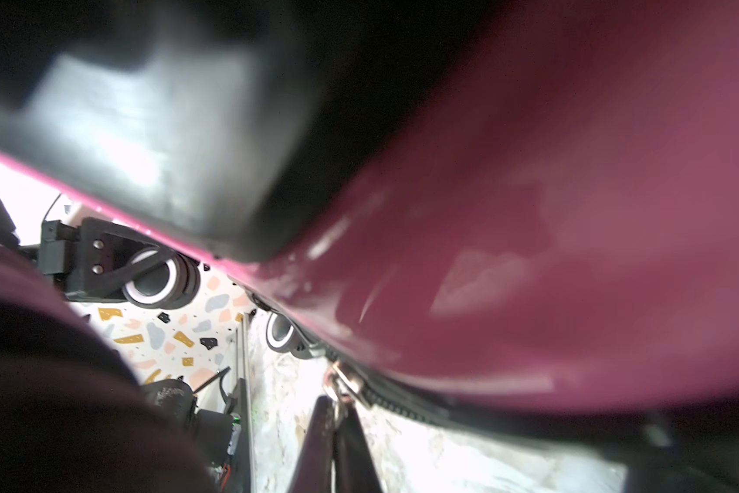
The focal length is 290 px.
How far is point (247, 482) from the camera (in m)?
0.359
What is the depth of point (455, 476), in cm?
16.3
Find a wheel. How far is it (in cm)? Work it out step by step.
Position in the image: (166, 287)
Edges: (153, 269), (176, 308)
Apparent size = √((176 − 153)² + (308 − 269)²) = 45 px
True size ≈ 4.1 cm
Depth = focal length × true size ÷ apparent size = 290 × 4.1 ÷ 45 = 26.4 cm
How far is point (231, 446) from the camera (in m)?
0.421
